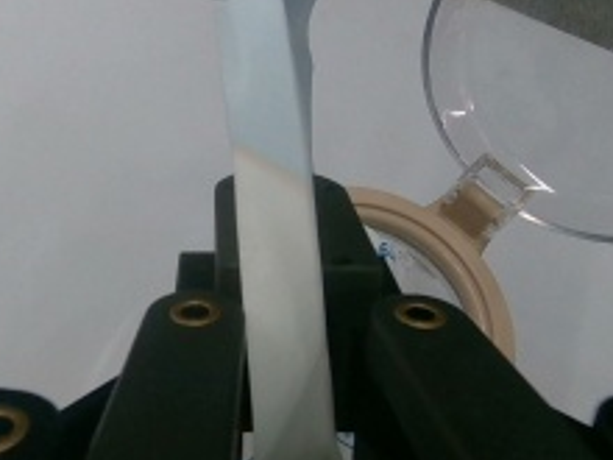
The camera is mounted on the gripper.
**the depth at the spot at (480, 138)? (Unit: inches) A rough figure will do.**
6

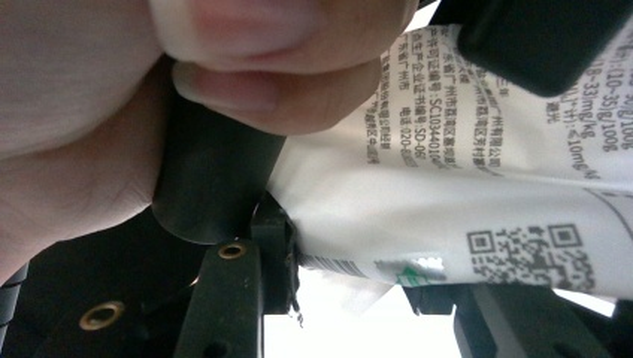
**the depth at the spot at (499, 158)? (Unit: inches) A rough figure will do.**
3

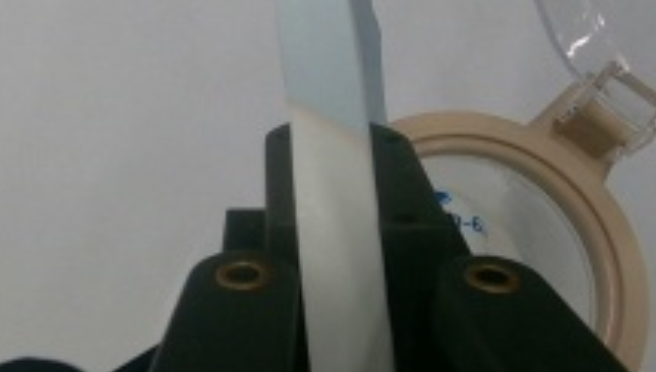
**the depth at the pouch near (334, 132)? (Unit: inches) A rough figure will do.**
4

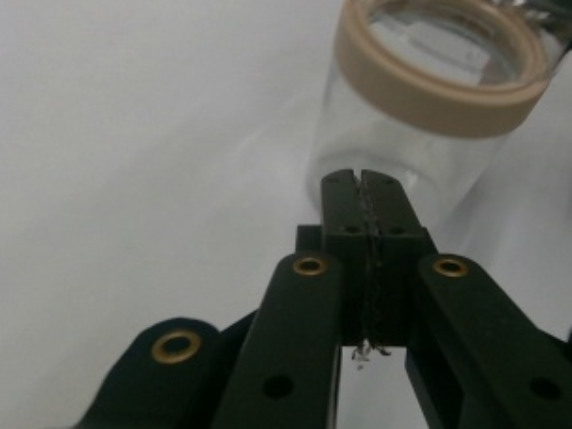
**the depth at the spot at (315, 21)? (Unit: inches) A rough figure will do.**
12

